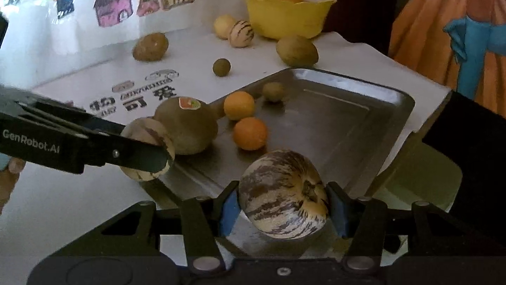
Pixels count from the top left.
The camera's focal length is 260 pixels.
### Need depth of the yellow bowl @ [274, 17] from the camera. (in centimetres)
Approx. 49.7 cm.

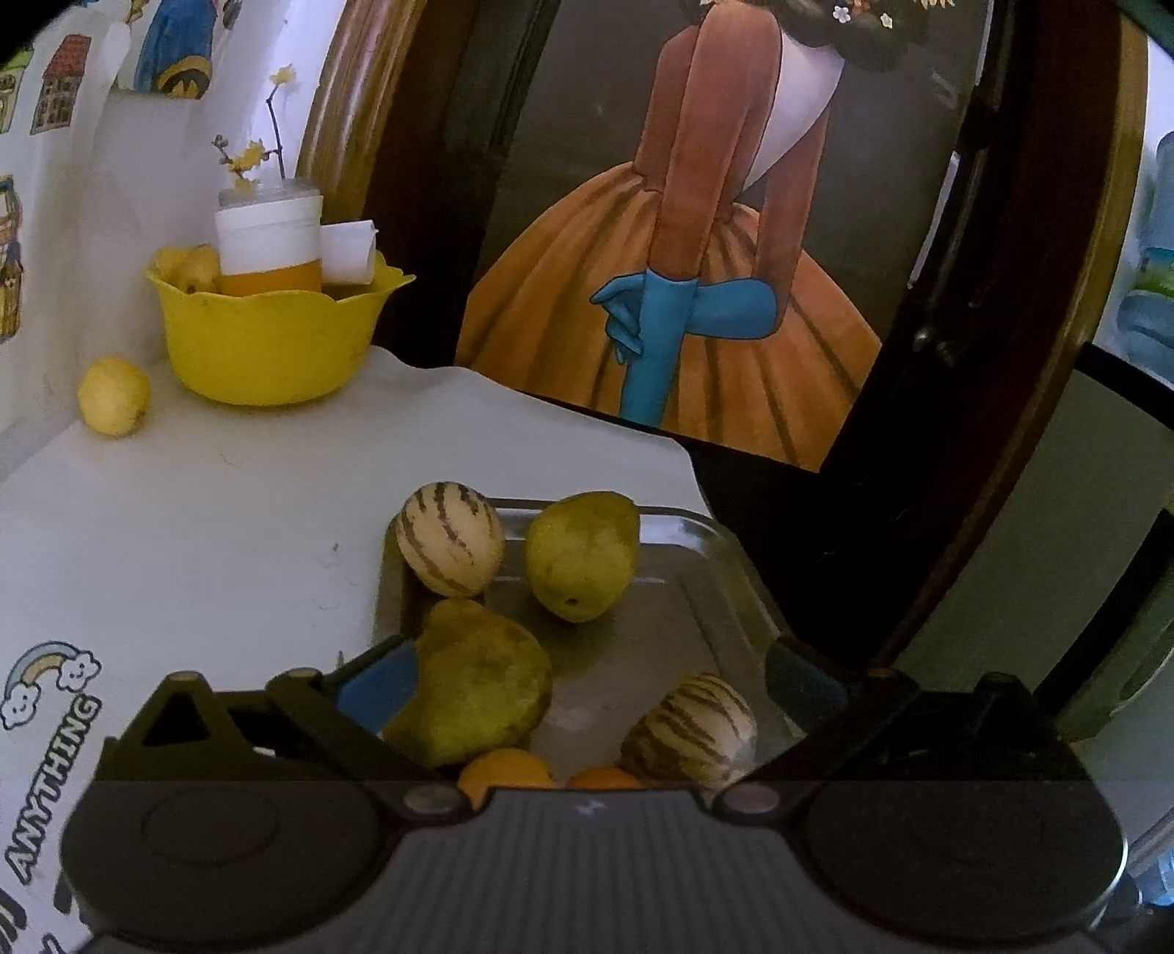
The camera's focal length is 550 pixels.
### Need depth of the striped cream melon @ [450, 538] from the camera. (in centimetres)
Approx. 23.6 cm.

